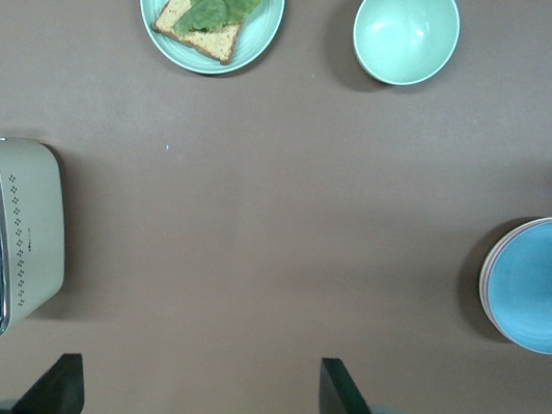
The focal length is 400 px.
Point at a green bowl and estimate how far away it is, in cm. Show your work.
Location: (407, 20)
Edge pixels: (354, 29), (459, 29)
Size in the image = 459 - 354 = 105 px
Physical size ≈ 13.3 cm
Distance = focal length × physical size / size in the image = 400 × 13.3 / 105 = 50.7 cm
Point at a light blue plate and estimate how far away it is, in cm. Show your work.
Location: (518, 277)
Edge pixels: (517, 227), (517, 343)
Size in the image = 343 - 227 = 116 px
Physical size ≈ 17.9 cm
Distance = focal length × physical size / size in the image = 400 × 17.9 / 116 = 61.7 cm
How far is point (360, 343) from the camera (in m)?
0.648
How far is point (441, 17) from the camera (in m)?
0.525
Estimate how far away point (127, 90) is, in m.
0.593
